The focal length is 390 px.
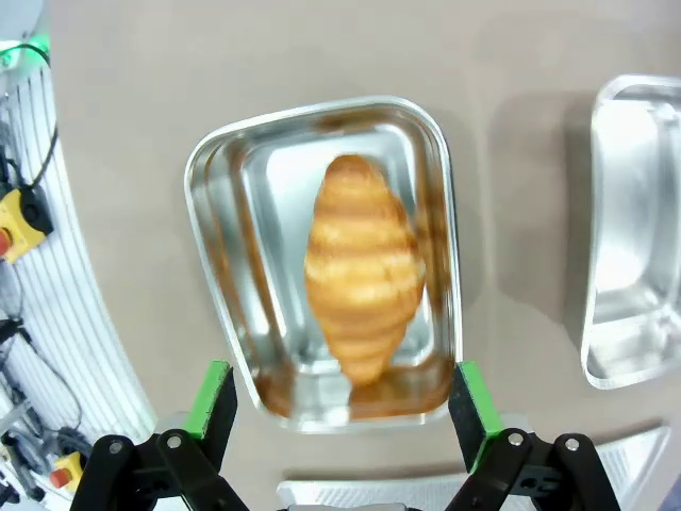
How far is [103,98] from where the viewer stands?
0.224 m

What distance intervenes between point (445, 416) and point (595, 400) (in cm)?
13.5

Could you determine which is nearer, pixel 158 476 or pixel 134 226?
pixel 158 476

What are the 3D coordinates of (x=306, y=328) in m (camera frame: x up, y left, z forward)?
(-0.045, 0.024, 0.262)

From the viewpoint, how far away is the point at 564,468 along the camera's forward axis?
0.076m

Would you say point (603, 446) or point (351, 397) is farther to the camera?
point (603, 446)

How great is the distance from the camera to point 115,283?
277 mm

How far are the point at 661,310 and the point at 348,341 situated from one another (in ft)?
0.779

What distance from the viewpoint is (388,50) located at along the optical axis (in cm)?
19.7

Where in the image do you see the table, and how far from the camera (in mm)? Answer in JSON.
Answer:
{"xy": [318, 53], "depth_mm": 202}

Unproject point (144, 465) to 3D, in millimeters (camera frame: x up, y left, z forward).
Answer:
(-53, 51, 82)

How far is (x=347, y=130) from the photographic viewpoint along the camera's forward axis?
0.205 metres

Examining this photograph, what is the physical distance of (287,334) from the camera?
0.865 ft

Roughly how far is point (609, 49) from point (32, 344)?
2.765 feet

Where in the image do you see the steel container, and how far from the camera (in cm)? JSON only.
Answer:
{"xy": [220, 266], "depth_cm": 20.5}

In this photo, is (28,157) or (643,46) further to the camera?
(28,157)

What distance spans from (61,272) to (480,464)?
570mm

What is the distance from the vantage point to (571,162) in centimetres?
19.2

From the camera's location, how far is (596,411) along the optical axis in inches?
10.56
